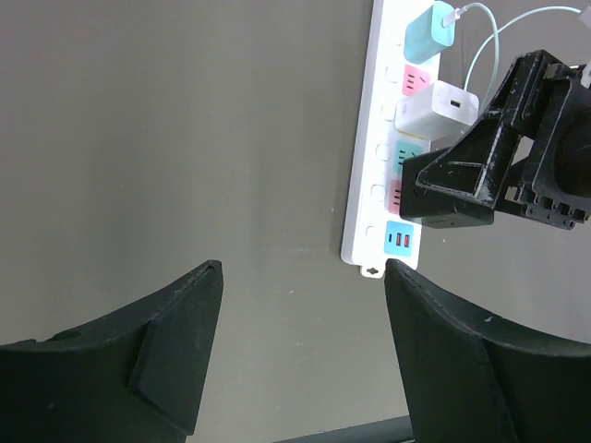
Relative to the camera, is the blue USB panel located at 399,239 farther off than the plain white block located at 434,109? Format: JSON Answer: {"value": true}
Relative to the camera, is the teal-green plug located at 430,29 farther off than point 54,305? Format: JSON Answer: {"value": true}
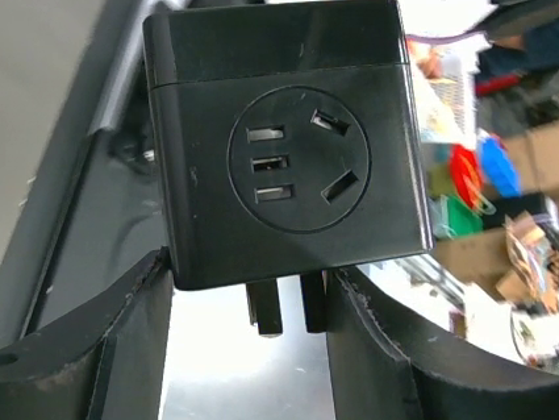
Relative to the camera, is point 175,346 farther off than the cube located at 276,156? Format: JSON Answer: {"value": true}
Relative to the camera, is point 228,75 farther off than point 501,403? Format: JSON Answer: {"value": true}
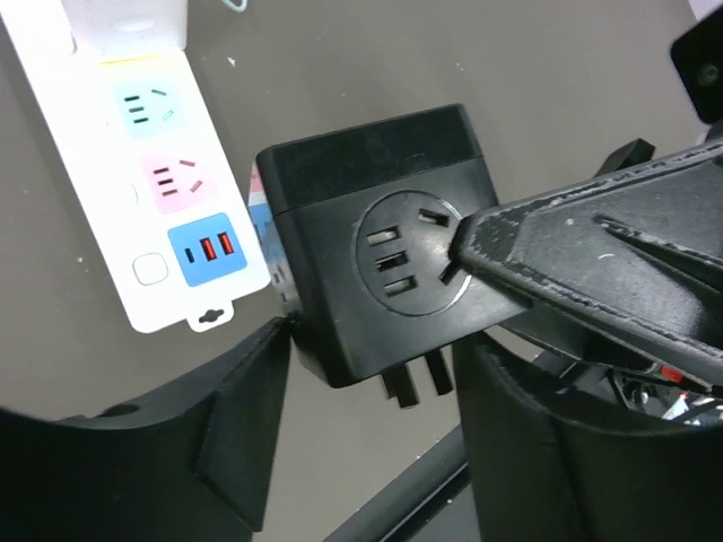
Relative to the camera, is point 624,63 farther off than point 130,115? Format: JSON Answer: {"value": true}
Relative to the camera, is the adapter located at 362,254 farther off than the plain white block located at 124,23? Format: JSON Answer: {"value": false}
